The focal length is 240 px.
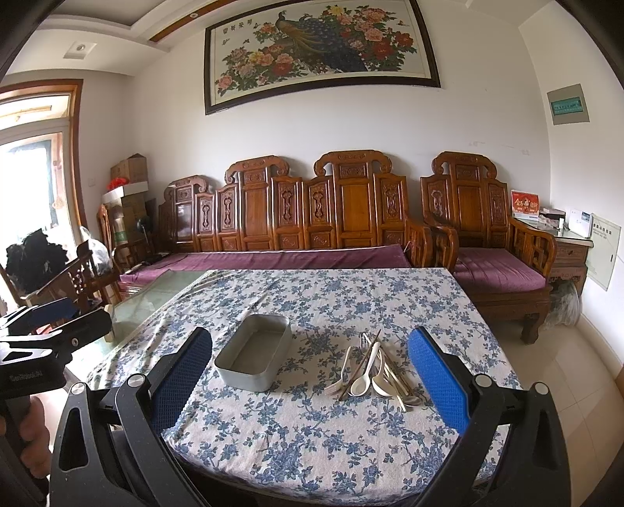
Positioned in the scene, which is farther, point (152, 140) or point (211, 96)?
point (152, 140)

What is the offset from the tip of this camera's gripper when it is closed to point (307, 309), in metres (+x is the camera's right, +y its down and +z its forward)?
(-0.011, 0.101, 0.581)

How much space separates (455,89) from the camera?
1.129 metres

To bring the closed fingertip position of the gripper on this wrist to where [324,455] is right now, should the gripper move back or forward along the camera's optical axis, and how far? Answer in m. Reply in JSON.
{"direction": "forward", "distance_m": 0.157}

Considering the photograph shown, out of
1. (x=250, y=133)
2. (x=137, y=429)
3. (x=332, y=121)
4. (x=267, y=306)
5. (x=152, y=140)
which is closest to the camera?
(x=137, y=429)

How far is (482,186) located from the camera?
1.272m

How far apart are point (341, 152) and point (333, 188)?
0.256m

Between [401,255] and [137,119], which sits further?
[137,119]

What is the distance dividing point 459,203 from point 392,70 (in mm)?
1036

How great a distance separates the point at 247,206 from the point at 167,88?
5.079 feet

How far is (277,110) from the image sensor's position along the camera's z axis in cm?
147.5

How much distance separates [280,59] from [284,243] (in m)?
1.416

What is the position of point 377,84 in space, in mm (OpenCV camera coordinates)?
(459, -1226, 1264)

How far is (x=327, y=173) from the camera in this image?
1.542 m

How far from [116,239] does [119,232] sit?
0.239 feet

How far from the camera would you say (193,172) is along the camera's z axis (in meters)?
1.770

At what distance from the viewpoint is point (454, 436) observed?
0.267 meters

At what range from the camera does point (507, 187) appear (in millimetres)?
1256

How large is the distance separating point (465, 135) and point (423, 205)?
64.0cm

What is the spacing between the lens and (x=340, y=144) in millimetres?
1483

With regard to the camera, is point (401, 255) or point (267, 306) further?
point (401, 255)

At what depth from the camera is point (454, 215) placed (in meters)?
1.365

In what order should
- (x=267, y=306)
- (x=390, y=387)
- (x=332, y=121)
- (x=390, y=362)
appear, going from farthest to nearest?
(x=332, y=121), (x=267, y=306), (x=390, y=362), (x=390, y=387)

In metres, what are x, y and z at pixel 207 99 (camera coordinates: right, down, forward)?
(-0.847, -1.346, 1.505)

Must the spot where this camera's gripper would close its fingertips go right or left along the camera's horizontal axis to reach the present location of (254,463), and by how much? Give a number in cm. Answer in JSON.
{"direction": "left", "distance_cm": 9.0}

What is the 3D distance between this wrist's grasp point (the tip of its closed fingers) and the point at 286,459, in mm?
314

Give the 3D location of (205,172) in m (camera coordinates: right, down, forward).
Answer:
(-0.865, -0.749, 1.750)
